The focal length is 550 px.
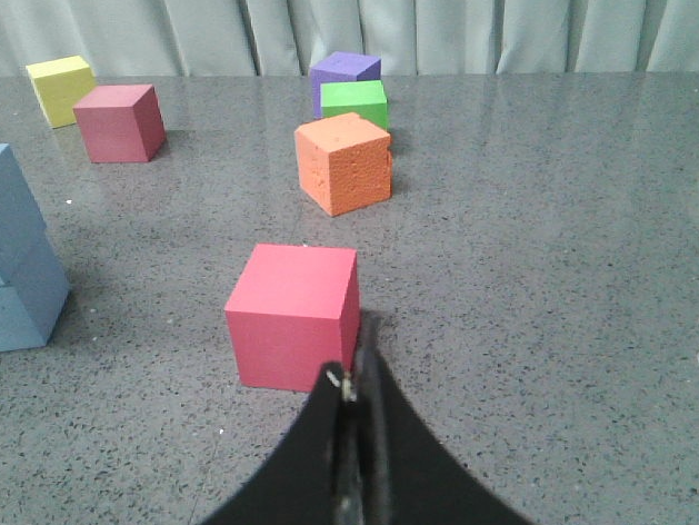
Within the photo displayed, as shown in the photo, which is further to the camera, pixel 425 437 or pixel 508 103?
pixel 508 103

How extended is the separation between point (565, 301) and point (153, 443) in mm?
266

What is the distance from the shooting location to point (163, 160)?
0.56 m

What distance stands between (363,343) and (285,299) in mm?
71

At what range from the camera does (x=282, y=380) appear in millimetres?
312

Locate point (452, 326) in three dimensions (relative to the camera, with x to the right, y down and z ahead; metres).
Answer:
(0.066, 0.041, 0.352)

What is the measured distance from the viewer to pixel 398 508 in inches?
2.58

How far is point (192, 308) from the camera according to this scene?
0.38 m

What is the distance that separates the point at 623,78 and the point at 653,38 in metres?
0.06

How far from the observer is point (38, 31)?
760 millimetres

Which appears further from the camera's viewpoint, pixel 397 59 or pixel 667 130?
pixel 397 59

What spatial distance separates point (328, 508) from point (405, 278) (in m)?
0.33

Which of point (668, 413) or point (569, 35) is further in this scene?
point (569, 35)

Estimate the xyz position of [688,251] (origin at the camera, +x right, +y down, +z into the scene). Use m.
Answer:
(0.247, -0.008, 0.404)

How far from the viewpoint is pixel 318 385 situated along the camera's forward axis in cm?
10.1

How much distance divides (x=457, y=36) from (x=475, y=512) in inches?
28.89

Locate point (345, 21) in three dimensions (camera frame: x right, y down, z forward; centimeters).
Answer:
(-0.6, -31.1, 70.5)

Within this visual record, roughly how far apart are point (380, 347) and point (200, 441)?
0.12 metres

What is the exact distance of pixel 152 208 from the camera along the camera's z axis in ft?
1.59

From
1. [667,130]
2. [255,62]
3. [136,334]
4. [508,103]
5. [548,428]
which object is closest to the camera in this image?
[548,428]

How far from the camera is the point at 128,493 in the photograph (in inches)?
10.65

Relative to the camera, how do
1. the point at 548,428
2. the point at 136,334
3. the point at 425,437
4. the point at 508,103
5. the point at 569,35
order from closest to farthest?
the point at 425,437
the point at 548,428
the point at 136,334
the point at 508,103
the point at 569,35

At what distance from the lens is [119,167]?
1.814 ft
